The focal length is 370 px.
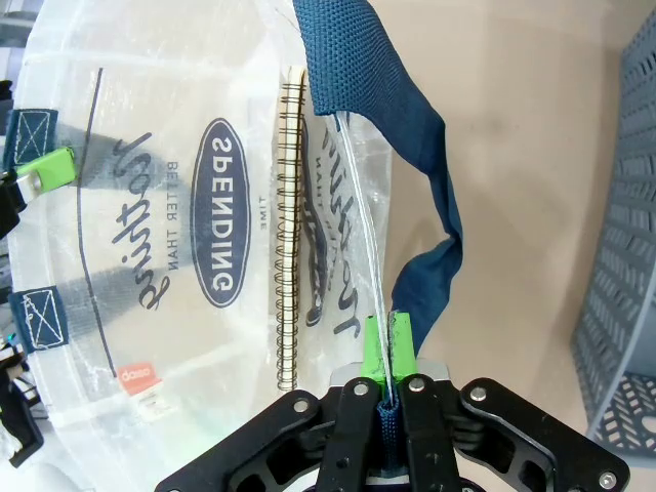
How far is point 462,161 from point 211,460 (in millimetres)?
285

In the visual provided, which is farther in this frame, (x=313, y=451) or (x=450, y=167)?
(x=450, y=167)

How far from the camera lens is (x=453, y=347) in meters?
0.31

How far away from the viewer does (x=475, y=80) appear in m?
0.28

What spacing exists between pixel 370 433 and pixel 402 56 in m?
0.31

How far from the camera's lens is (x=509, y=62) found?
26.7 centimetres

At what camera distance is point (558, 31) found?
0.808 feet

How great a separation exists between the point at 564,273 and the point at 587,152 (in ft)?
0.35

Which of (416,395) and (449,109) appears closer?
(416,395)

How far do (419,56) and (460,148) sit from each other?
3.55 inches

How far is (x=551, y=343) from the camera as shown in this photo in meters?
0.28

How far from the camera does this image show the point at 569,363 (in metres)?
0.28

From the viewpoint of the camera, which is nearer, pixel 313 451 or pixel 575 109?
pixel 313 451

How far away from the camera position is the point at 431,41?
0.936ft

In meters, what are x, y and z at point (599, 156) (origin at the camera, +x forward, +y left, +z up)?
(0.253, -0.227, 0.083)

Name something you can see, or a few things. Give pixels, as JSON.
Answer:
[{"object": "basket wall", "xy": [627, 256]}]

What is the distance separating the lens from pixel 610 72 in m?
0.24

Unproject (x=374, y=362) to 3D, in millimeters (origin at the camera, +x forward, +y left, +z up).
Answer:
(116, -13, -35)
